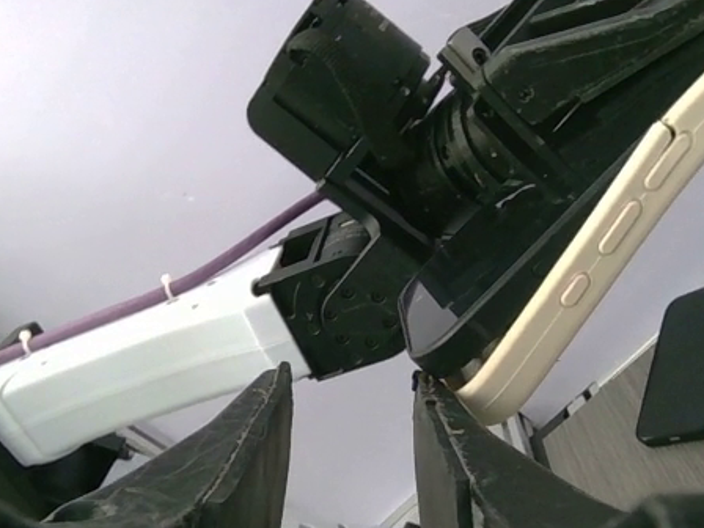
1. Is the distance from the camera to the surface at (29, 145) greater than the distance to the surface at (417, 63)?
Yep.
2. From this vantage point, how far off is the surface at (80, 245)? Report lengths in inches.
About 27.2 inches.
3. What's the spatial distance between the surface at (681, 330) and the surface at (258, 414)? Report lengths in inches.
Roughly 21.3 inches.
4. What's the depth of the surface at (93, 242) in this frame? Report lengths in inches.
Looks like 27.1 inches.
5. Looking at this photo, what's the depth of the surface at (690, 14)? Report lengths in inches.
The depth is 5.7 inches.
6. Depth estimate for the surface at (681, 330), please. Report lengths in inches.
Approximately 22.2 inches.
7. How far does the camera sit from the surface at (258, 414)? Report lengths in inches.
It's roughly 4.4 inches from the lens.
